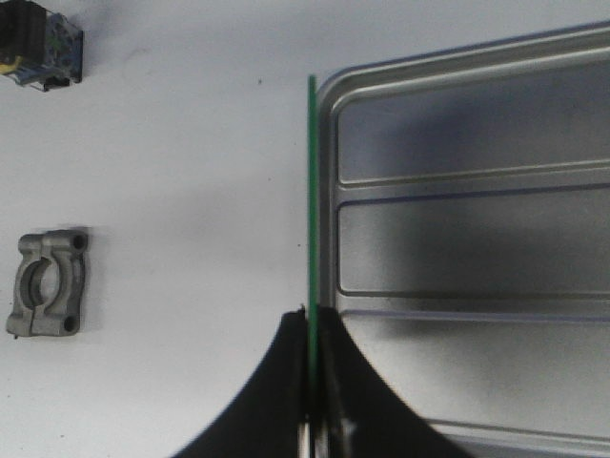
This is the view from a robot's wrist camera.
[request] Find the distance between the grey clamp block at (46, 283) and the camera.
[reply] roughly 25.2cm
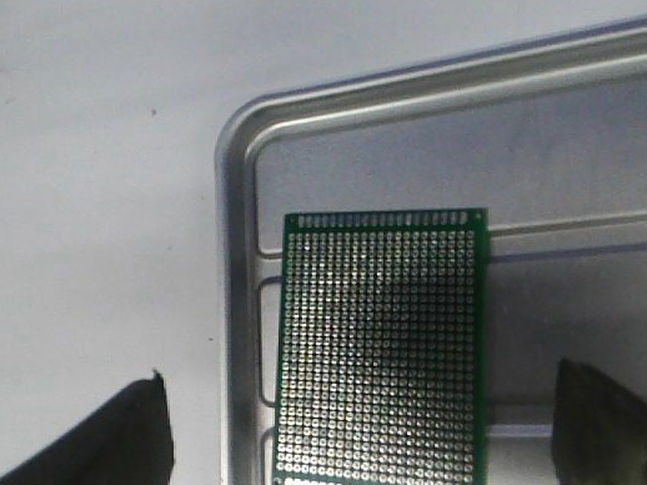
[request] Find the distance between the green perforated board at (382, 360) and the camera.
[reply] roughly 17.2cm
